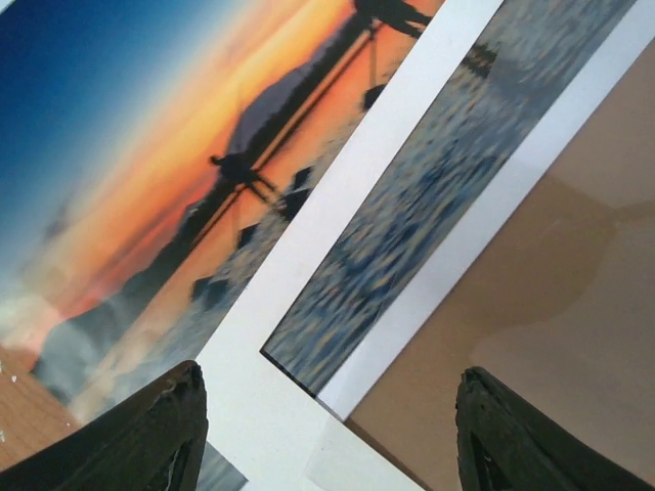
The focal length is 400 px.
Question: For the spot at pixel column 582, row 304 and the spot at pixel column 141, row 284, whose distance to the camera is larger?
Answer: spot at pixel column 141, row 284

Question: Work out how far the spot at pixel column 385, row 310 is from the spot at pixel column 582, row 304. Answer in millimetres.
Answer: 83

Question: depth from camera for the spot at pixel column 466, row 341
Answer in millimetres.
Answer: 176

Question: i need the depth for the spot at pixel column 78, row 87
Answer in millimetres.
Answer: 256

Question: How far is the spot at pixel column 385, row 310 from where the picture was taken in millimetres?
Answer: 186

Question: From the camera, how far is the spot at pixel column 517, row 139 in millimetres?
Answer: 184

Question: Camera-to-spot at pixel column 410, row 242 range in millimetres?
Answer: 188

